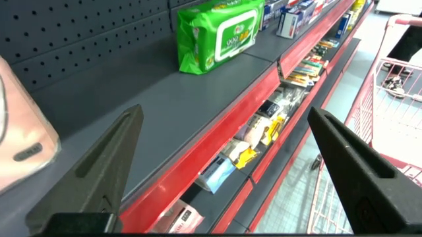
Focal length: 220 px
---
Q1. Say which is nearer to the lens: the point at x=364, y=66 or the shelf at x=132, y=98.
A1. The shelf at x=132, y=98, I think.

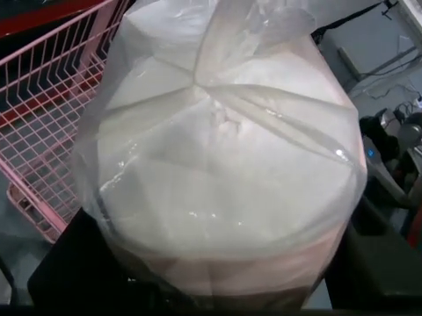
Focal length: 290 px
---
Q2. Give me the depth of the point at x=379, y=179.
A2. It's roughly 64.9 inches from the lens.

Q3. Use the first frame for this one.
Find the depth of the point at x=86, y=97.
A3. Roughly 14.6 inches.

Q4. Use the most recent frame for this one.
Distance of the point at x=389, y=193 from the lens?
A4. It's roughly 66.5 inches from the lens.

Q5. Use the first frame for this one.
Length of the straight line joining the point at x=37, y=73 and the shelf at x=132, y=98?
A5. They're about 7.2 inches apart.

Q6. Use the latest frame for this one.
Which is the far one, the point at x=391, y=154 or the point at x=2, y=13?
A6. Probably the point at x=391, y=154.

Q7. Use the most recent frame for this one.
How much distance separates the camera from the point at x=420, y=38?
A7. Roughly 60.1 inches from the viewpoint.

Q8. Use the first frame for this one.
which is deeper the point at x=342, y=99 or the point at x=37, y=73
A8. The point at x=342, y=99 is further.

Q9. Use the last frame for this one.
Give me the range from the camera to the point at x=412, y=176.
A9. Maybe 69.6 inches.

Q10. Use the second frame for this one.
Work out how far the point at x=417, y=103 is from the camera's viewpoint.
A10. The point at x=417, y=103 sits about 99.1 inches away.

